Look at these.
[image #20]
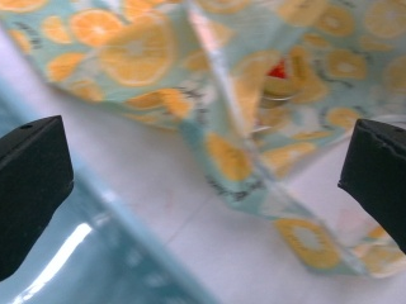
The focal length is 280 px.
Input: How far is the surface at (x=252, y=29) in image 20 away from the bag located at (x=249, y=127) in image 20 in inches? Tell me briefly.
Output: Approximately 2 inches.
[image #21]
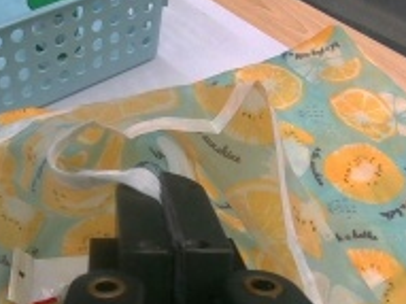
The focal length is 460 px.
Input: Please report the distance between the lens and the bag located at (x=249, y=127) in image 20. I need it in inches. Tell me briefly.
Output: About 6 inches from the camera.
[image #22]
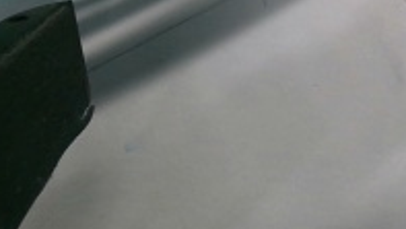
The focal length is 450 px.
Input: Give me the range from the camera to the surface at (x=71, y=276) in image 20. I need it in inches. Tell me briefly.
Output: Looks like 6 inches.
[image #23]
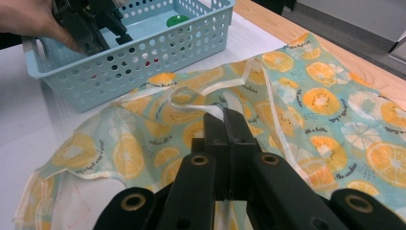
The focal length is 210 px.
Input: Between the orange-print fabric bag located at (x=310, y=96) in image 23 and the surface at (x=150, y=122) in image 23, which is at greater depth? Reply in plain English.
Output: Looks like the orange-print fabric bag located at (x=310, y=96) in image 23.
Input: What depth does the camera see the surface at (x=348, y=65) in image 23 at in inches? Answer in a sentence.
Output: It's 14 inches away.
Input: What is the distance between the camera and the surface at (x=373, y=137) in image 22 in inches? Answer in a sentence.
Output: It's roughly 5 inches from the lens.
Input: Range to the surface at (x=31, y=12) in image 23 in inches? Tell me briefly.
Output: Estimated at 10 inches.
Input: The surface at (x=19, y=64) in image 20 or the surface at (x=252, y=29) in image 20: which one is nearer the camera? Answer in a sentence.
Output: The surface at (x=252, y=29) in image 20 is closer to the camera.
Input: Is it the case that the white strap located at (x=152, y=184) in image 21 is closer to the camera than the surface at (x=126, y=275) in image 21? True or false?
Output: false
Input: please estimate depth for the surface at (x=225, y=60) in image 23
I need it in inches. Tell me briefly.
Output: Roughly 14 inches from the viewpoint.
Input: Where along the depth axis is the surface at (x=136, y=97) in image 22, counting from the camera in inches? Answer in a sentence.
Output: Its depth is about 5 inches.
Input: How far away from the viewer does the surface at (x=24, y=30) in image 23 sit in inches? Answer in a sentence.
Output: I'd estimate 10 inches.
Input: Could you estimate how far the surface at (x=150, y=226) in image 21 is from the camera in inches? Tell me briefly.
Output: 4 inches.
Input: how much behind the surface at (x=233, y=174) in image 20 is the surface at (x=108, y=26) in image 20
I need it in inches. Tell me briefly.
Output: 4 inches more distance.
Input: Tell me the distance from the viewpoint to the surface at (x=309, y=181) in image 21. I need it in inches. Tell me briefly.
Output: Maybe 12 inches.
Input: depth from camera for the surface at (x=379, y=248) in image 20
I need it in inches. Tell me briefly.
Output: About 9 inches.
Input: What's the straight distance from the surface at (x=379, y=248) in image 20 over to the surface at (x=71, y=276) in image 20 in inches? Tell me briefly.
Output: Roughly 9 inches in a straight line.
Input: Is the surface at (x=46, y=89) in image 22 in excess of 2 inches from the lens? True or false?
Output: true
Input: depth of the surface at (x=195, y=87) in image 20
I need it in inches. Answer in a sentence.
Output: That's 6 inches.
